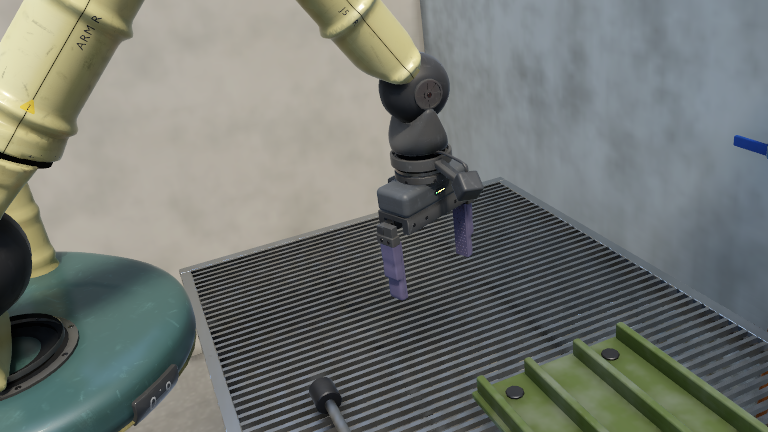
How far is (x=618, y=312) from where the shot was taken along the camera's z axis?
999 millimetres

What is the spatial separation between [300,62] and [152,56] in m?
0.449

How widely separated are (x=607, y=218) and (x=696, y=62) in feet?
1.565

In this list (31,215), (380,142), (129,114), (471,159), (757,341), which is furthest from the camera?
(380,142)

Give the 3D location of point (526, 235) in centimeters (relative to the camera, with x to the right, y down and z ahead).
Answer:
(25.8, 3.5, 123.8)

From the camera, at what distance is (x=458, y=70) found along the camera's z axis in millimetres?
2143

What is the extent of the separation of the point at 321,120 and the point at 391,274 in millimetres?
1565

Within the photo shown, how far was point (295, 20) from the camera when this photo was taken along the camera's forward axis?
213.1 centimetres

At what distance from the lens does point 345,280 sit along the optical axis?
117.9cm

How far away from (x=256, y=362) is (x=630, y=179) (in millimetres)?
941

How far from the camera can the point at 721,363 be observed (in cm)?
86.9

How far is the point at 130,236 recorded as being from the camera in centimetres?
217.6

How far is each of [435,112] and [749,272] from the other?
33.81 inches

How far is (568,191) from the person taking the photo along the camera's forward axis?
175.4cm

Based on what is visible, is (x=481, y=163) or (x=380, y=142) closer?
(x=481, y=163)

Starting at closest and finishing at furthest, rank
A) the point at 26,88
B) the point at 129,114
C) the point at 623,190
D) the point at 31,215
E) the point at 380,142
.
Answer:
the point at 26,88 < the point at 31,215 < the point at 623,190 < the point at 129,114 < the point at 380,142

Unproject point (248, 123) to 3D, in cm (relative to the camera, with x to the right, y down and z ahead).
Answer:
(-43.4, -29.6, 219.1)

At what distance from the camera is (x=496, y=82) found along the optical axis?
1944mm

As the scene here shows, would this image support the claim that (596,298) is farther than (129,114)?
No

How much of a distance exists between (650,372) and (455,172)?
1.116ft

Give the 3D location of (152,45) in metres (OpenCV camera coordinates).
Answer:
(-0.676, -0.498, 1.999)

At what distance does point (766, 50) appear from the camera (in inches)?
43.72

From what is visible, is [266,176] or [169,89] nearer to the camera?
[169,89]
